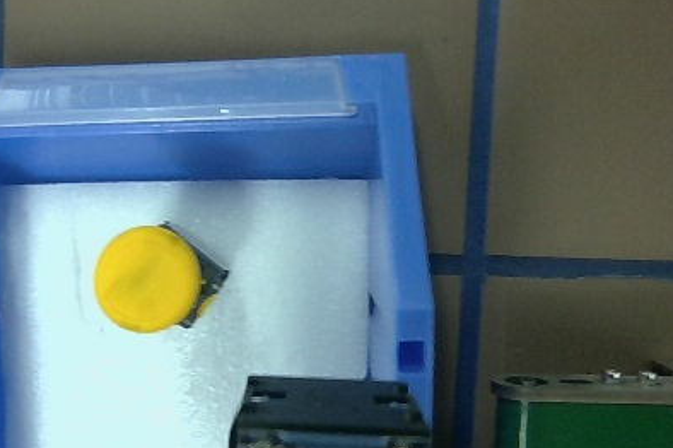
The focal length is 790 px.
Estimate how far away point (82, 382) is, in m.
0.366
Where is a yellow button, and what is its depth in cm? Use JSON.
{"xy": [147, 279], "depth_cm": 27.9}
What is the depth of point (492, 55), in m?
0.372
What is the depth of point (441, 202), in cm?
37.8
